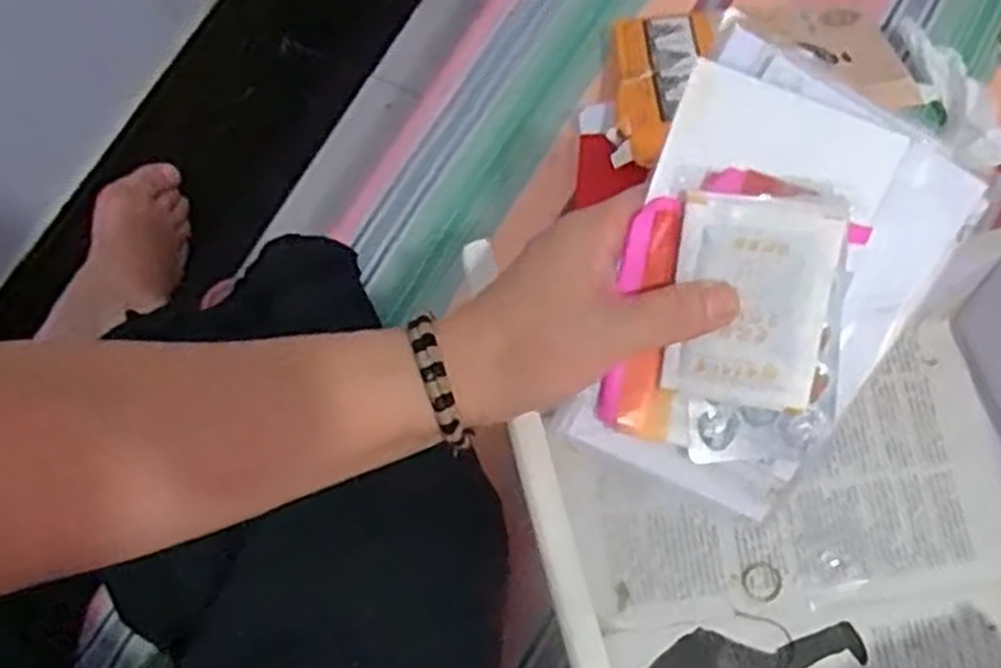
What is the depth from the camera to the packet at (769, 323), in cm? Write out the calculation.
Edge pixels: (768, 196), (739, 406)
Physical size across the view ≈ 8.4 cm
Size in pixels = √((768 − 739)² + (406 − 196)²) = 212 px
Focal length ≈ 860 px
Depth = focal length × physical size / size in pixels = 860 × 8.4 / 212 = 34.1 cm
